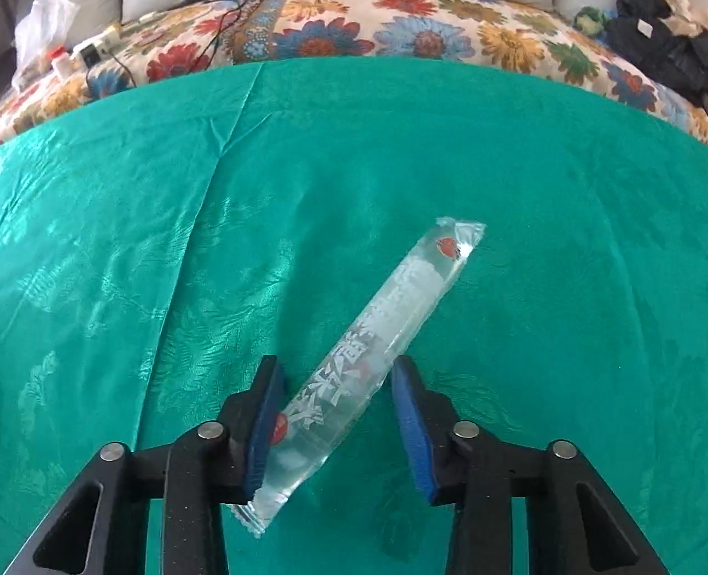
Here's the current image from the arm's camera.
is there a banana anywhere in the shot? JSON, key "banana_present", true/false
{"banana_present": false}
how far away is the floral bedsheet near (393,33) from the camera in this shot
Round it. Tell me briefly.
About 17 inches from the camera.
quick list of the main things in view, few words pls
clear plastic packet, green cover, floral fabric, black gripper fingers
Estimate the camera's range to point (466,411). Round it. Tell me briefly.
Approximately 5 inches.
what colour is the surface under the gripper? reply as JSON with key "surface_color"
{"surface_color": "green"}
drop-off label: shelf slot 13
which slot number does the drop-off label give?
slot 13
